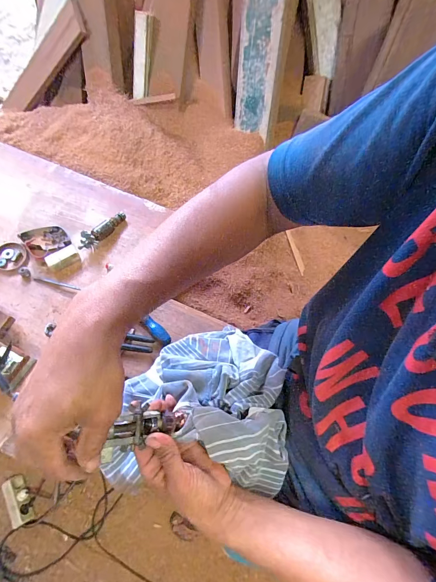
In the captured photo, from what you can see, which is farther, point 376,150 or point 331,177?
point 331,177

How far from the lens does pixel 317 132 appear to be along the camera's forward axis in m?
0.282

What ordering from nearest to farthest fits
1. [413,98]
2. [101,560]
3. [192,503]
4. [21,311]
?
1. [413,98]
2. [192,503]
3. [21,311]
4. [101,560]

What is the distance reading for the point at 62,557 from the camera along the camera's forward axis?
0.994 metres

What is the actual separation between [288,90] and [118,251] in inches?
35.08

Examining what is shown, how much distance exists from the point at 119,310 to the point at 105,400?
0.252 ft

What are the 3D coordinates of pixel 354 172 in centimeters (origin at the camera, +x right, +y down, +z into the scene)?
(11.5, -9.9, 25.5)

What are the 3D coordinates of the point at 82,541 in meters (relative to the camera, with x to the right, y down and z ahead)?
(-0.483, 0.889, 1.026)

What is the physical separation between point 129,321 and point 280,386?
0.256 m

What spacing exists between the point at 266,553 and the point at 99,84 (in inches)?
48.04

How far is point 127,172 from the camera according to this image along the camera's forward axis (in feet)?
2.796

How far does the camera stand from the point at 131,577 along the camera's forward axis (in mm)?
977

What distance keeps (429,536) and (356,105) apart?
35.7 cm

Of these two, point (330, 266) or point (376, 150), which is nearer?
point (376, 150)

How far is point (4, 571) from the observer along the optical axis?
949mm

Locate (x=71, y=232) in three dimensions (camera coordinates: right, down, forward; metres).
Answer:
(-0.357, -0.142, 0.716)

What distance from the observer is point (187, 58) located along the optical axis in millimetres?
897

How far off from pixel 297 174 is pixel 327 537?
378mm

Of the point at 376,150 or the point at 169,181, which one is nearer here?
the point at 376,150

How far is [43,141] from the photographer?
882 millimetres

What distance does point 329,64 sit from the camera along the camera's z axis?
1.035 metres

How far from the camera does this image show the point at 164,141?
954 millimetres

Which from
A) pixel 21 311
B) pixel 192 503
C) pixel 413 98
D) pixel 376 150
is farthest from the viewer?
pixel 21 311
